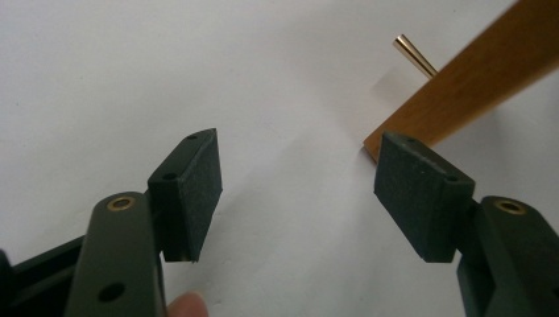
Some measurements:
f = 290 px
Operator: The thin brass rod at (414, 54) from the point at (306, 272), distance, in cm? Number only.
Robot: 16.9
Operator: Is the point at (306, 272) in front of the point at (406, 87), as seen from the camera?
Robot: Yep.
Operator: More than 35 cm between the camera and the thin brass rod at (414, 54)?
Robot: Nope.
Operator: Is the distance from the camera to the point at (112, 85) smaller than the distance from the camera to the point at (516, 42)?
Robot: Nope.
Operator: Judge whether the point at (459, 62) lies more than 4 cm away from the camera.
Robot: Yep.
